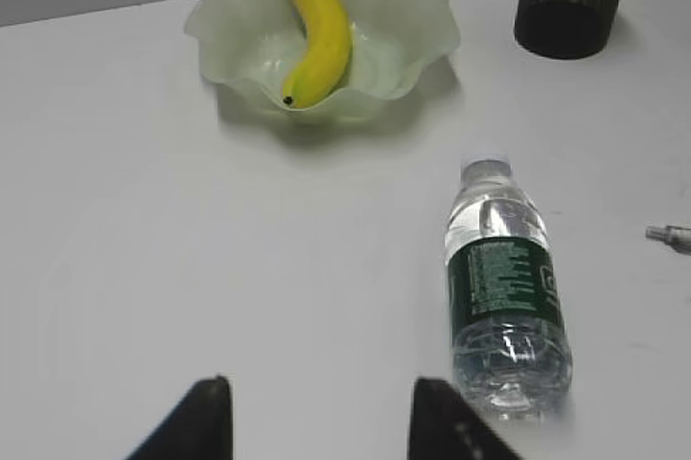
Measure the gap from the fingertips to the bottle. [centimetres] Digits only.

26.4

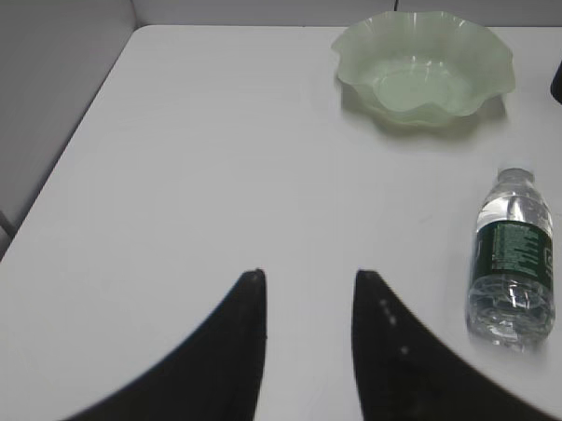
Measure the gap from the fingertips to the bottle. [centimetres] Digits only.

28.1

